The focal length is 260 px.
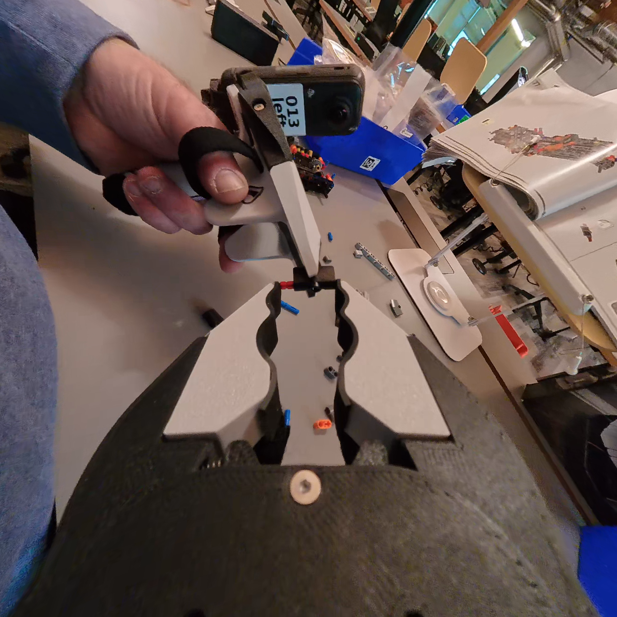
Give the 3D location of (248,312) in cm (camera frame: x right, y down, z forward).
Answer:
(-2.4, 0.2, 10.5)

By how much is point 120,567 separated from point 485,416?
8.1 cm

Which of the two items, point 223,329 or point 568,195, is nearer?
point 223,329

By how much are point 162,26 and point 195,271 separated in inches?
19.53

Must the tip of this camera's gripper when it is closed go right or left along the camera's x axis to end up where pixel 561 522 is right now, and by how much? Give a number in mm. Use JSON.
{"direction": "right", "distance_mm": 361}

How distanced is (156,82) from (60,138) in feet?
0.253

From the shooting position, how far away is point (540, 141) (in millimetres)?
370

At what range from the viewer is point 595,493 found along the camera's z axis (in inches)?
16.70

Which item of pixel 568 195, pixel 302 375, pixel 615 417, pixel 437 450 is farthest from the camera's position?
pixel 615 417

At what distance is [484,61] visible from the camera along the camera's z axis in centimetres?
151.0

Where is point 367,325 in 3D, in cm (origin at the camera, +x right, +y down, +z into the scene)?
(2.3, 0.6, 9.9)

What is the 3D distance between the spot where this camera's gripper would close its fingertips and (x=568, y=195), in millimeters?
399

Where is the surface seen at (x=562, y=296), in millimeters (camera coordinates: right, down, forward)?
(320, -15, 326)

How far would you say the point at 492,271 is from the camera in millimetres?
3483

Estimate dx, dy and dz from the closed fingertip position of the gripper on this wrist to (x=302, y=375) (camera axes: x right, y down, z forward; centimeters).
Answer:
(-0.7, 8.2, 10.7)

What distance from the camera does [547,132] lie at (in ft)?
1.226

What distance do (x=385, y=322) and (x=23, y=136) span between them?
1.190 m

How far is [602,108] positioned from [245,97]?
521 mm

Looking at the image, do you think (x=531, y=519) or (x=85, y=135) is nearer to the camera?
(x=531, y=519)

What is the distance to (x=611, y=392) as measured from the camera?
1.296ft

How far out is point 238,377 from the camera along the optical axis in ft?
0.252

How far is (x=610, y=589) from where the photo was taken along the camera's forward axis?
0.984ft

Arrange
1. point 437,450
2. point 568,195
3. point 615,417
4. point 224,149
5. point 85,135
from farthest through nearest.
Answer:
point 615,417 > point 568,195 > point 85,135 > point 224,149 > point 437,450

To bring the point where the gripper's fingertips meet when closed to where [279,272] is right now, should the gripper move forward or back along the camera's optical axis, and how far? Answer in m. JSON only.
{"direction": "forward", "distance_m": 0.157}

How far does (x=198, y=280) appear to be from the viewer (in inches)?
9.72

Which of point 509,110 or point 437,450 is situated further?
point 509,110

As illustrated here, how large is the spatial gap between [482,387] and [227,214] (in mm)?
478
